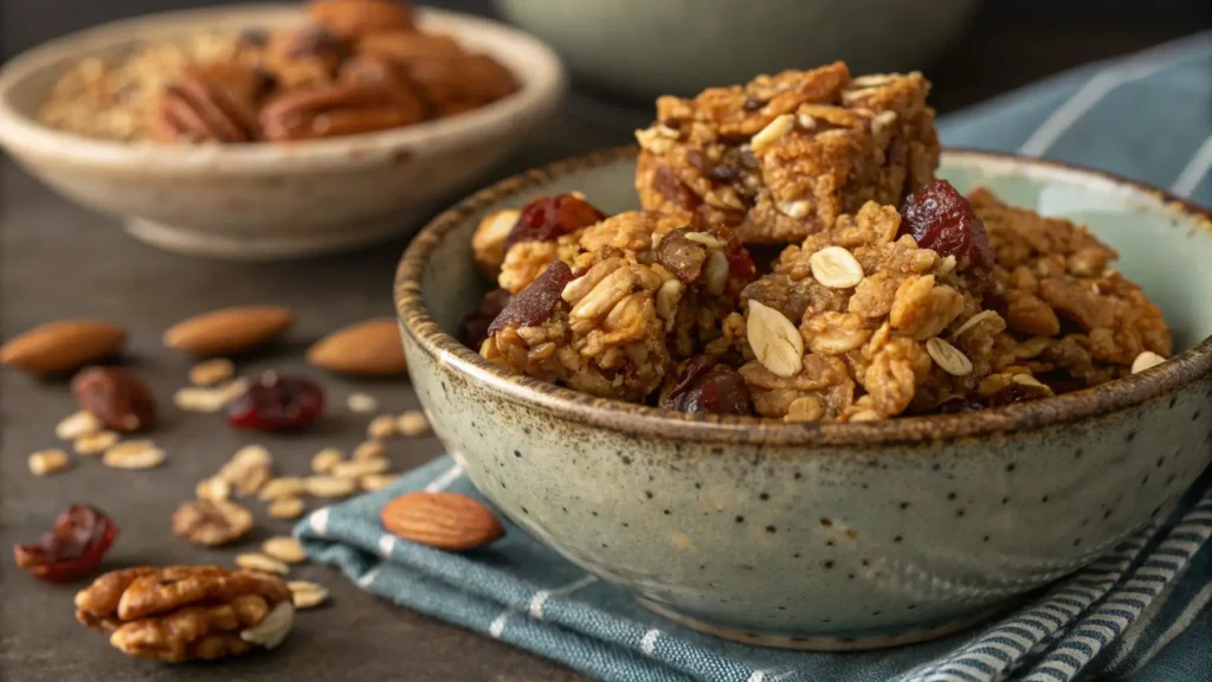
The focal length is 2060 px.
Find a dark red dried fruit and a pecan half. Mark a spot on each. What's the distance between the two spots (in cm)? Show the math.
Dark red dried fruit: pixel (553, 218), depth ≈ 29.7 cm
Pecan half: pixel (211, 104), depth ≈ 43.0 cm
Difference in the image plane ≈ 8.1 cm
Depth difference = 43.0 - 29.7 = 13.3 cm
Total distance = sqrt(difference in the image plane^2 + depth difference^2) = sqrt(8.1^2 + 13.3^2) = 15.6 cm
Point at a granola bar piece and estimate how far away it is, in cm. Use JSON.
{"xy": [788, 149], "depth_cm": 28.8}
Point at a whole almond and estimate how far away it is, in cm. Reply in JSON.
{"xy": [230, 330], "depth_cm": 39.3}
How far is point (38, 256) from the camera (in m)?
0.460
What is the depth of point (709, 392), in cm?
26.5
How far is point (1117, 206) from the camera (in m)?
0.320
